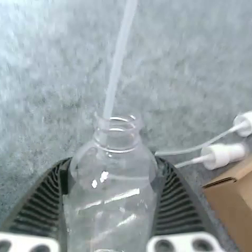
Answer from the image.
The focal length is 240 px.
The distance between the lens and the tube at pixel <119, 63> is 262 mm.
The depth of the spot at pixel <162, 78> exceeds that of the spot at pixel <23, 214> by 180 mm.
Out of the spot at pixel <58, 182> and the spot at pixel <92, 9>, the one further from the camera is the spot at pixel <92, 9>.
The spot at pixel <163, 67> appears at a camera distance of 272 mm.
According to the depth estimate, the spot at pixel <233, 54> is 299 mm from the camera.
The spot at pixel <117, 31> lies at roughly 277 mm from the camera.
